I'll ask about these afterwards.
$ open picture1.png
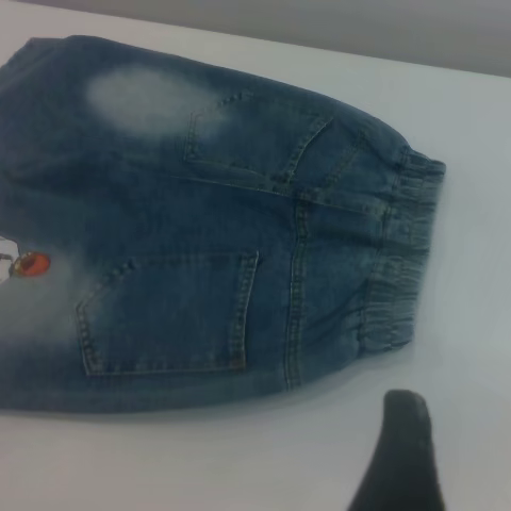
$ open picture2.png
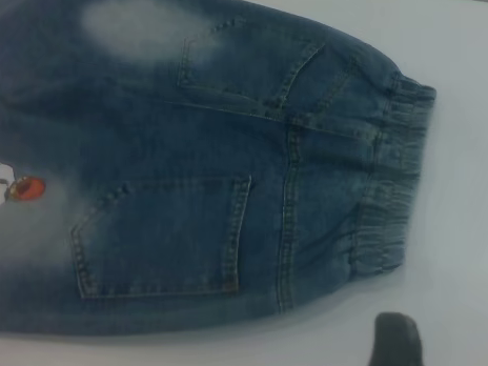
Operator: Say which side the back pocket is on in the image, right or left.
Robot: left
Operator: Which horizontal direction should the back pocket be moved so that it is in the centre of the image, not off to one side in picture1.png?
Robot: right
